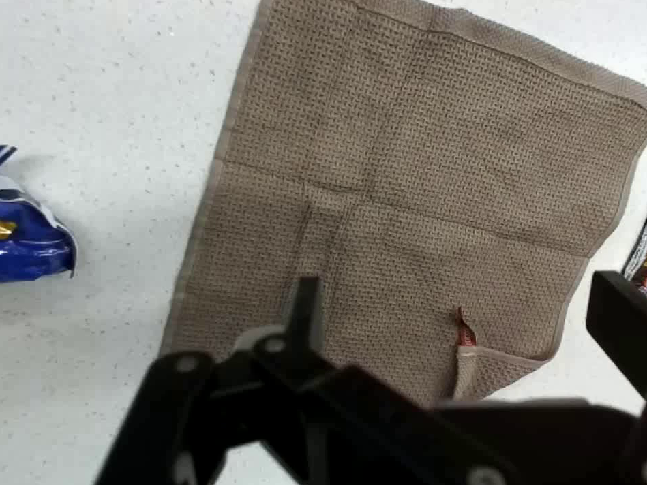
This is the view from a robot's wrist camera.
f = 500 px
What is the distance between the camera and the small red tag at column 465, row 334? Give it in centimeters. 41.9 cm.
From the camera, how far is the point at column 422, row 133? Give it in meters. 0.365 m.
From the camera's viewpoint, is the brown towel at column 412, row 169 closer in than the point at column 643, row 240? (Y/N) Y.
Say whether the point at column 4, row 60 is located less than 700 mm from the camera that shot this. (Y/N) Y.
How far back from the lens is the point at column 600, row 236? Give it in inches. 17.0 in.
